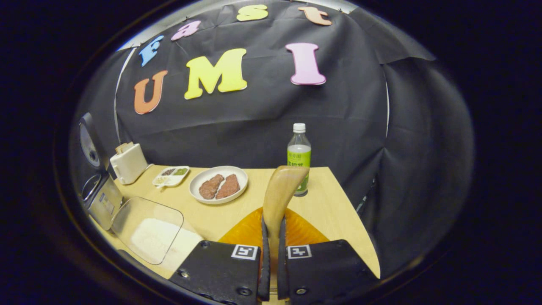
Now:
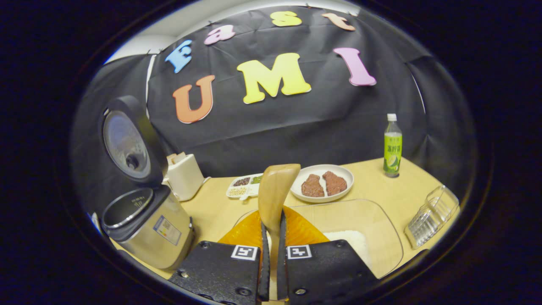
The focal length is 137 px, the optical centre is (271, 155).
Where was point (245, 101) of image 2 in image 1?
[186, 96]
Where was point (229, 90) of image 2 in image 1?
[176, 85]
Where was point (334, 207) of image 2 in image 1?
[214, 211]
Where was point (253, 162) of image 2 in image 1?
[186, 154]
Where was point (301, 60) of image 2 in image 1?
[247, 56]
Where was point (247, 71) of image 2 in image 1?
[193, 67]
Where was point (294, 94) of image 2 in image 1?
[229, 91]
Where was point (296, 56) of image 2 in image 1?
[243, 51]
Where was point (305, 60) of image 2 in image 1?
[251, 56]
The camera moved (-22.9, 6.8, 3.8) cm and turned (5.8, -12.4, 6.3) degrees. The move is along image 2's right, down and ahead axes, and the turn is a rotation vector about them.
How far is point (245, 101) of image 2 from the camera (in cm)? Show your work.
In image 1: (186, 96)
Lens distortion: too large to triangulate
Estimated depth: about 64.5 cm
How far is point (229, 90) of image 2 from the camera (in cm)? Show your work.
In image 1: (176, 85)
Lens distortion: too large to triangulate
Estimated depth: about 63.8 cm
